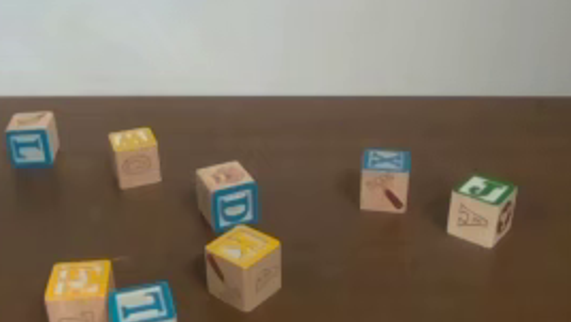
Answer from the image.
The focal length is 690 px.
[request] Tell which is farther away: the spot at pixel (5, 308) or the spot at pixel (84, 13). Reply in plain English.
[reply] Of the spot at pixel (5, 308) and the spot at pixel (84, 13), the one farther from the camera is the spot at pixel (84, 13).
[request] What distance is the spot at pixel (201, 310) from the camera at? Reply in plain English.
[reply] The spot at pixel (201, 310) sits 0.376m from the camera.
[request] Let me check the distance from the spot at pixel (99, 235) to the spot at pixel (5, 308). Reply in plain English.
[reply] The 3D distance between the spot at pixel (99, 235) and the spot at pixel (5, 308) comes to 0.080m.
